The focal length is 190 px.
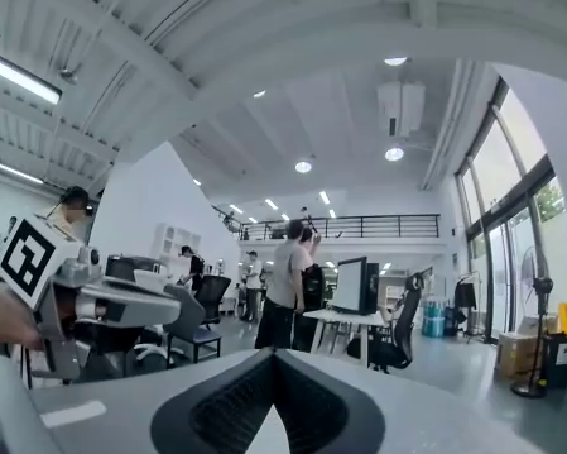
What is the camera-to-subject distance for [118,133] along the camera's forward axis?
1.91 metres

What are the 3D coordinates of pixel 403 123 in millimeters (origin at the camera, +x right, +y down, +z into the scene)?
(2905, -2600, 4098)

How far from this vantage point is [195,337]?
123.1cm

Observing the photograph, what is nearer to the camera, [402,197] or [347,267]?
[347,267]

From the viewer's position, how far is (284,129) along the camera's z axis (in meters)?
5.54

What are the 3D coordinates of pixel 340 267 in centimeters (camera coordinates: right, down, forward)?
(51.8, 35.7, 166.8)

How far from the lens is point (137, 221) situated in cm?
253.5

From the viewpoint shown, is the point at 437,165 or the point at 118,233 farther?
the point at 437,165

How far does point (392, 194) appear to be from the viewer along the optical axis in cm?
579.2

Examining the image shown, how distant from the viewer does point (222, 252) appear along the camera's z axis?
15.658 feet

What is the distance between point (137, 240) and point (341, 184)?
5961 mm

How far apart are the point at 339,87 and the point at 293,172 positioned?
3.28 m

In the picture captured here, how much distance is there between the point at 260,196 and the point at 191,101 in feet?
18.63

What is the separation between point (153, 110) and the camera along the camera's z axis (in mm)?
1631

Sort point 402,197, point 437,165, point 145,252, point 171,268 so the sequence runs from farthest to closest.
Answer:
point 402,197, point 437,165, point 171,268, point 145,252

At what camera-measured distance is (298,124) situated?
5.31 metres

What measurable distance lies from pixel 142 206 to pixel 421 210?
6.99m

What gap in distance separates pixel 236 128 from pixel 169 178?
317.1 centimetres

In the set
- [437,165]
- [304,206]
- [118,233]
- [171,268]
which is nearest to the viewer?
[118,233]

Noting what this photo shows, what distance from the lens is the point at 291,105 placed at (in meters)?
4.77

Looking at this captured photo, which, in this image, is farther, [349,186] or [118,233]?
[349,186]

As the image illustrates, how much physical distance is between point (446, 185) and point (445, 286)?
9.205 ft

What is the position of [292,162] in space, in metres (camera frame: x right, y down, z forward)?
(0.325, -2.326, 6.849)
